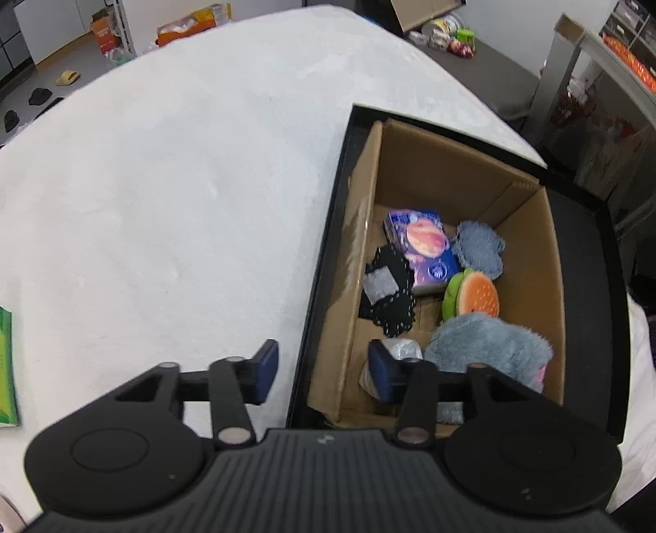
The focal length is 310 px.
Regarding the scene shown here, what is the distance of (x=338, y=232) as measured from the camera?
26.9 centimetres

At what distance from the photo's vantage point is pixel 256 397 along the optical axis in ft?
0.319

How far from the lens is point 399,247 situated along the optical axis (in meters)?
0.237

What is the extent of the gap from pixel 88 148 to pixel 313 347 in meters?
0.392

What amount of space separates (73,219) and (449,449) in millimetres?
382

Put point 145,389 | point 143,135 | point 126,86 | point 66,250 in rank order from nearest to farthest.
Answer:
point 145,389 → point 66,250 → point 143,135 → point 126,86

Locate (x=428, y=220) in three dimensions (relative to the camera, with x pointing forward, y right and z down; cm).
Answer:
(24.9, 9.0, -4.6)

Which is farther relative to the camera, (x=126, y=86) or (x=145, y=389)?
(x=126, y=86)

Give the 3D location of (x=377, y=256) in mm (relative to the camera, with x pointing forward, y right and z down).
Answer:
(231, 42, -13)

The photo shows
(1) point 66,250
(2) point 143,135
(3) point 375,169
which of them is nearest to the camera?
(3) point 375,169

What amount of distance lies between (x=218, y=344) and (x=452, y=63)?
26.97 inches

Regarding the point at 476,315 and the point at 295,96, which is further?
the point at 295,96

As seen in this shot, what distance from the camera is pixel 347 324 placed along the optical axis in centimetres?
14.2

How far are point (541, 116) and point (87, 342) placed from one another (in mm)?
796

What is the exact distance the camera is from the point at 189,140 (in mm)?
306

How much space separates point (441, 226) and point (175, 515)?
0.865ft

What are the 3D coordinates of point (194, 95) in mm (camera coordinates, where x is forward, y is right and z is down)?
(341, -179, -246)

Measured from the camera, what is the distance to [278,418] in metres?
0.209

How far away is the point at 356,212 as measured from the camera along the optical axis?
0.602 feet

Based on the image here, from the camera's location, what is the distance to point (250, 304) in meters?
0.239

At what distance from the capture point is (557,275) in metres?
0.174

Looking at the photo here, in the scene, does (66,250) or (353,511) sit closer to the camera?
(353,511)

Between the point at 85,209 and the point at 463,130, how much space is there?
1.586 ft
